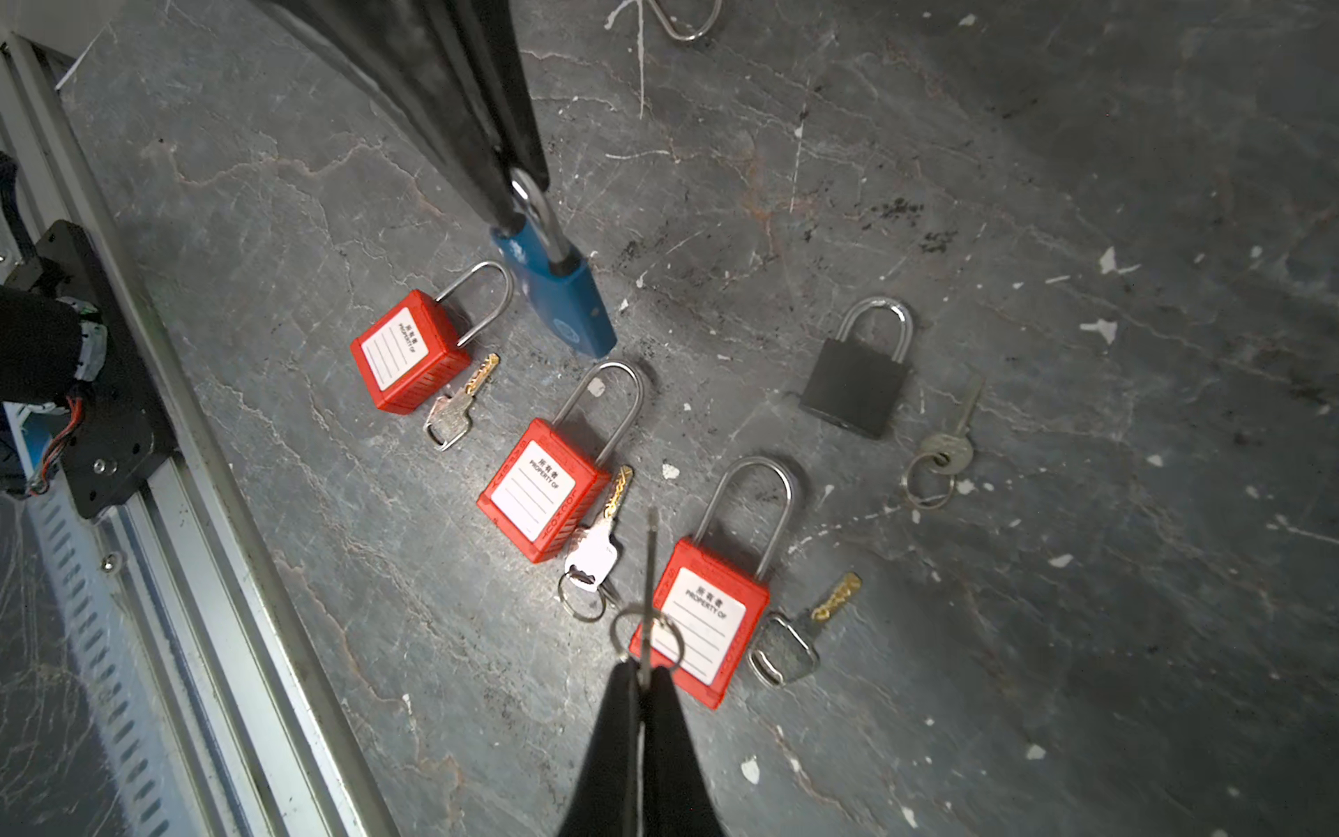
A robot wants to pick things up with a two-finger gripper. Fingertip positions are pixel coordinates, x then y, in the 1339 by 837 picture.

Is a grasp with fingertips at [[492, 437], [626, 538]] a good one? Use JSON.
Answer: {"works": true}

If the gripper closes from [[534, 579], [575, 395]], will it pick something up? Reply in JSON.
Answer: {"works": false, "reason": "blocked"}

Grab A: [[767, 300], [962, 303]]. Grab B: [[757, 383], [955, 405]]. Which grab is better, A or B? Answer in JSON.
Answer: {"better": "B", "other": "slips"}

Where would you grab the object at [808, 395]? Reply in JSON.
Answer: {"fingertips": [[797, 338], [931, 393]]}

